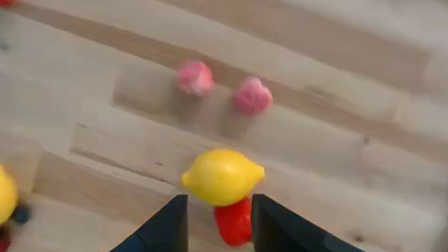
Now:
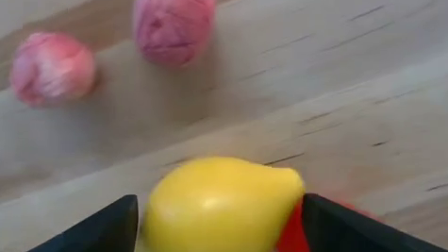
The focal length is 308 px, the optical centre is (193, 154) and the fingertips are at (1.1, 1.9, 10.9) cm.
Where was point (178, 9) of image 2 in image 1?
[259, 98]
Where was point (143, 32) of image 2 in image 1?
[242, 95]
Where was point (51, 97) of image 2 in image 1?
[194, 91]
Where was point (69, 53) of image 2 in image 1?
[209, 79]
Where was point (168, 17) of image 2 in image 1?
[254, 97]
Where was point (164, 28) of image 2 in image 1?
[250, 99]
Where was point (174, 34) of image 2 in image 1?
[251, 104]
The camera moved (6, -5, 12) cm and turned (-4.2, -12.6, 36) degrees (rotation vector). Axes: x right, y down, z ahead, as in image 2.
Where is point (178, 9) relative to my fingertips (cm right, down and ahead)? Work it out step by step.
In image 1: (259, 98)
Lens distortion: small
With the camera's turn undone = (259, 98) rotated by (4.2, 12.6, -36) degrees = (274, 19)
Shift in x = 274 - 178 = 96 px
Pixels from centre = 274 - 193 = 81 px
Depth = (focal length · move right - pixels from centre · move ahead) / shift = (308 · 6 - 81 · 12) / 96 = (1848 - 972) / 96 = 876 / 96 = 9.1 cm
Right of the camera = (x - centre x) · depth / focal length = (178 - 193) · 9.1 / 308 = -0.4 cm
Down from the camera = (y - centre y) · depth / focal length = (9 - 154) · 9.1 / 308 = -4.3 cm
From the fingertips = (right, down, depth) - fingertips = (-0.4, -4.3, 9.1) - (1.1, 1.9, 10.9) = (-1.5, -6.2, -1.8) cm
Is that point where the fingertips would close? no
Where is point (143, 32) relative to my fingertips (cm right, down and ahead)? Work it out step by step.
In image 1: (242, 95)
Lens distortion: small
With the camera's turn undone = (242, 95) rotated by (4.2, 12.6, -36) degrees = (257, 29)
Shift in x = 257 - 143 = 114 px
Pixels from centre = 257 - 193 = 64 px
Depth = (focal length · move right - pixels from centre · move ahead) / shift = (308 · 6 - 64 · 12) / 114 = (1848 - 768) / 114 = 1080 / 114 = 9.5 cm
Right of the camera = (x - centre x) · depth / focal length = (143 - 193) · 9.5 / 308 = -1.5 cm
Down from the camera = (y - centre y) · depth / focal length = (32 - 154) · 9.5 / 308 = -3.8 cm
From the fingertips = (right, down, depth) - fingertips = (-1.5, -3.8, 9.5) - (1.1, 1.9, 10.9) = (-2.6, -5.7, -1.4) cm
Is that point where the fingertips would close? no
